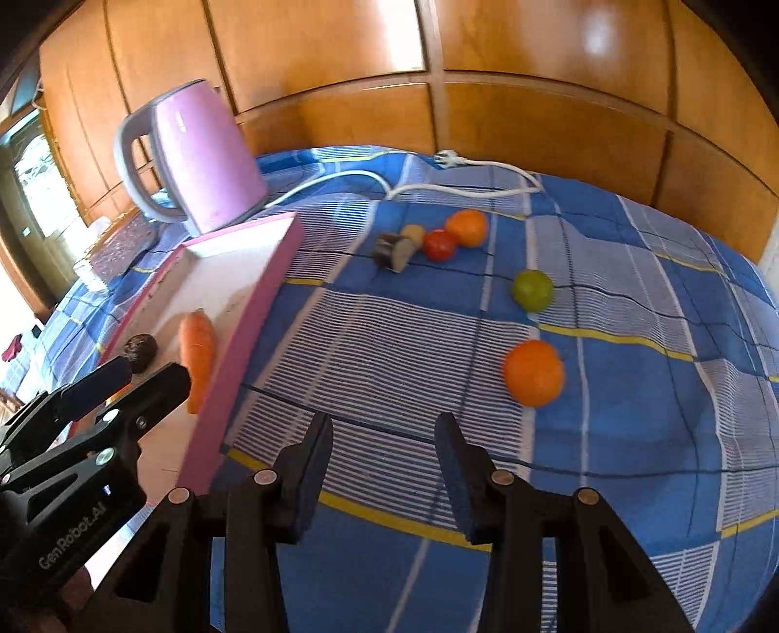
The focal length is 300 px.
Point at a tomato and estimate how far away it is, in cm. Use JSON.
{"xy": [439, 245], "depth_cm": 25.0}
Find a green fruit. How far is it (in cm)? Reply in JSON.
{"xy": [532, 290], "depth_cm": 19.7}
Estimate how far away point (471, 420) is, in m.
0.16
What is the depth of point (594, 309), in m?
0.20
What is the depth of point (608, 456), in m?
0.13
